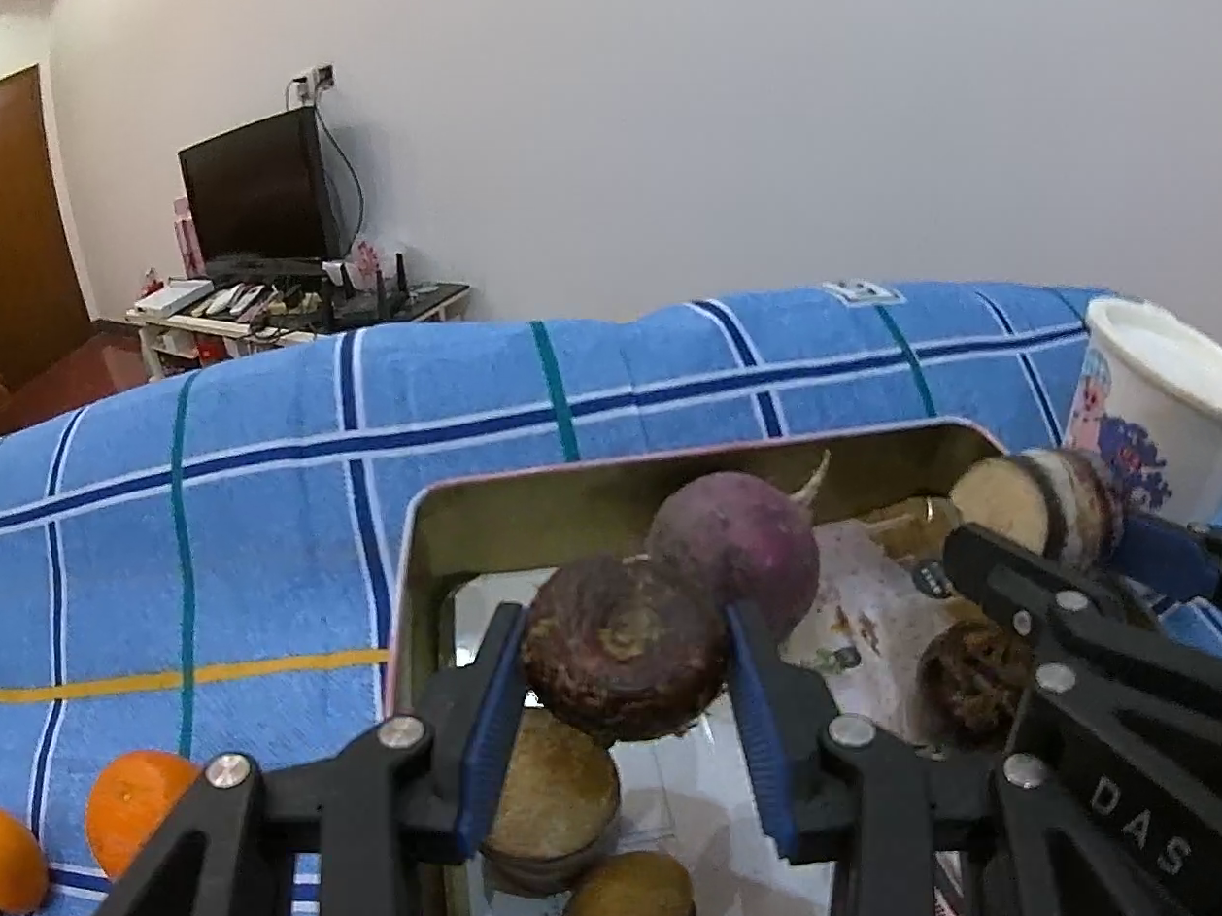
The dark brown round fruit located at [624, 645]: how wide?
A: 3.6 centimetres
B: 2.5 centimetres
A

I need to know which of the dark brown round fruit located at [624, 645] and the blue checked cloth is farther from the camera.
A: the blue checked cloth
B: the dark brown round fruit
A

